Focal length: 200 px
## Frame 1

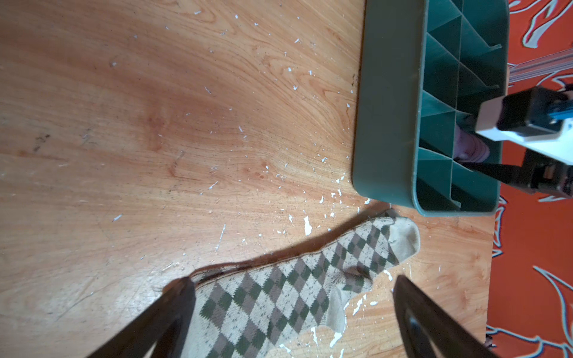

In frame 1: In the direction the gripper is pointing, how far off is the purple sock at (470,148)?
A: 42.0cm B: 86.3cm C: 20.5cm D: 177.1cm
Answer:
C
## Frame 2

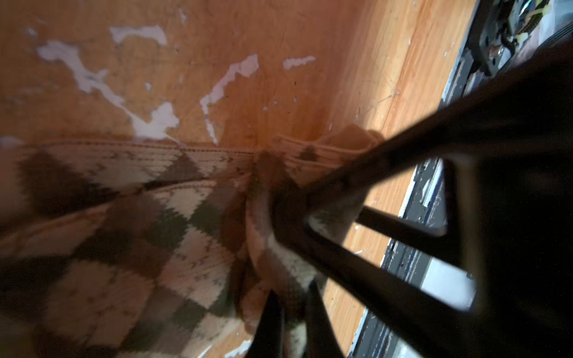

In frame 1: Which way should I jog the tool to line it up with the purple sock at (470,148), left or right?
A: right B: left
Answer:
A
